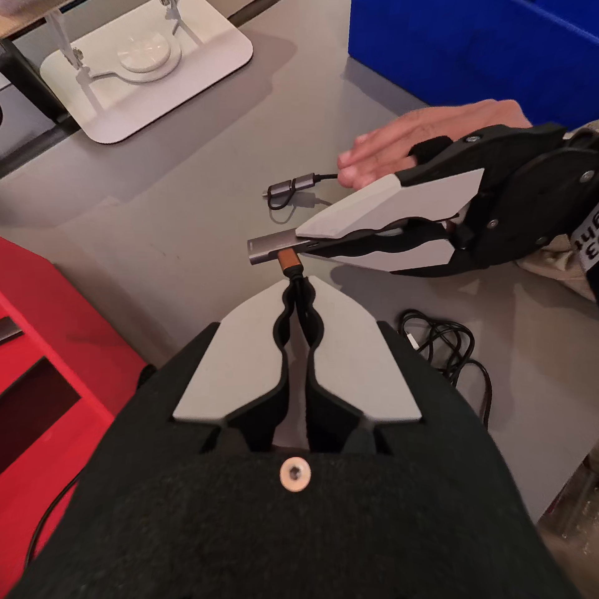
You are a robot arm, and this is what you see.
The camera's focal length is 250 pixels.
Pick the farther one: the point at x=18, y=147 or the point at x=18, y=60.
The point at x=18, y=147.

Which is the far one, the point at x=219, y=327 or the point at x=109, y=333?
The point at x=109, y=333.

The point at x=13, y=56 nearer to the lens than the point at x=343, y=334? Return a boolean.
False

I want to know how far the point at x=13, y=56 is from the point at x=219, y=327.
0.374 m.

i need the depth for the point at x=41, y=495
0.199 m.

